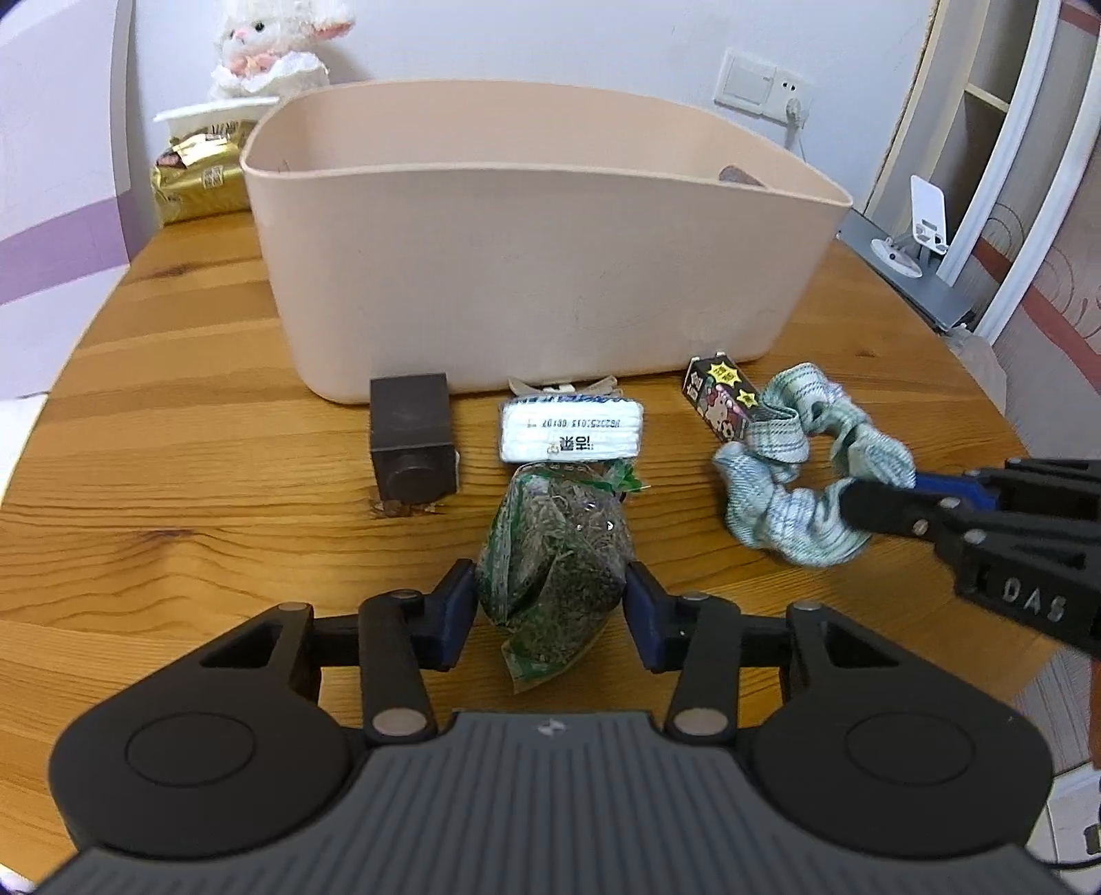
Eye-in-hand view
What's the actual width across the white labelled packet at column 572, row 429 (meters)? 0.021 meters.
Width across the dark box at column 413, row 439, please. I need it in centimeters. 3.2 centimeters.
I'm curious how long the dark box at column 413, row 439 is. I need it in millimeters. 53 millimeters.
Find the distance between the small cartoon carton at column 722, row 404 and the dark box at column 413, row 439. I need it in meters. 0.145 meters.
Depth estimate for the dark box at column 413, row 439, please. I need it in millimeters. 181 millimeters.
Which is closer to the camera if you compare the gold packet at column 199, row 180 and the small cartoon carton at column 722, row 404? The small cartoon carton.
